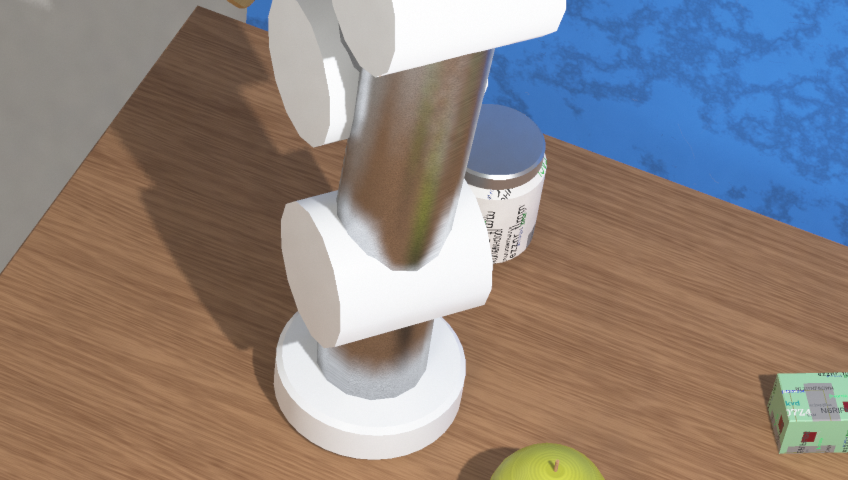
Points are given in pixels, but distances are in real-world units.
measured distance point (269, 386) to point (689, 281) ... 33 cm
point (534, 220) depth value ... 201 cm
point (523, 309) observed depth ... 200 cm
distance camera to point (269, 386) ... 192 cm
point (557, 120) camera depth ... 229 cm
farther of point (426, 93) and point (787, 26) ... Point (787, 26)
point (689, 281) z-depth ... 203 cm
